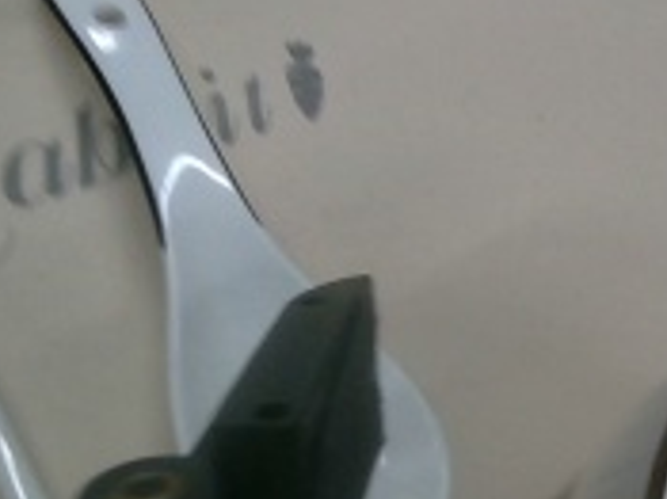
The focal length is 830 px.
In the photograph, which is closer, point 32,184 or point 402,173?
point 32,184

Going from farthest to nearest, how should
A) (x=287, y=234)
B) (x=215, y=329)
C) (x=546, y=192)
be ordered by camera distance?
1. (x=546, y=192)
2. (x=287, y=234)
3. (x=215, y=329)

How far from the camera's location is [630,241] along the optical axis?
204 mm

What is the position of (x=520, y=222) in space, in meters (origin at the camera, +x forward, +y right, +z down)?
(0.196, 0.045, -0.006)

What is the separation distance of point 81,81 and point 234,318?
0.192 ft

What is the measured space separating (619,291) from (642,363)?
0.74 inches

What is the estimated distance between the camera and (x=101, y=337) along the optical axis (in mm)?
156

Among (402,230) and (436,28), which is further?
(436,28)

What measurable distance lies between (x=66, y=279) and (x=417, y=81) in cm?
9.3

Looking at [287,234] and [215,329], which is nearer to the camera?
[215,329]

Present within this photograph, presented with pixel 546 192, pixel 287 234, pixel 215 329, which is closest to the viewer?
pixel 215 329

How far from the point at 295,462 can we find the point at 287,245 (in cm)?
10.8

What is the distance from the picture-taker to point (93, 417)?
150 mm

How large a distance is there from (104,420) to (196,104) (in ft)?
0.206

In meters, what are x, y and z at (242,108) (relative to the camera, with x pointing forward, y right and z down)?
(0.185, -0.019, -0.030)

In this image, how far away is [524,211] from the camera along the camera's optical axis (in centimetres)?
19.7

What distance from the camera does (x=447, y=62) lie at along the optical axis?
20.9 cm

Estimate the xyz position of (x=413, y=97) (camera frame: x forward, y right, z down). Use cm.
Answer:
(20.1, 2.0, -3.7)

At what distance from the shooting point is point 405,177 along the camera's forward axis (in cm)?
19.1

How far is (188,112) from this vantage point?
16.5cm

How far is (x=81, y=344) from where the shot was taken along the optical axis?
0.506 feet

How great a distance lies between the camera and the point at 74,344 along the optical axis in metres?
0.154

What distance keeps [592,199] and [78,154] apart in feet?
0.393
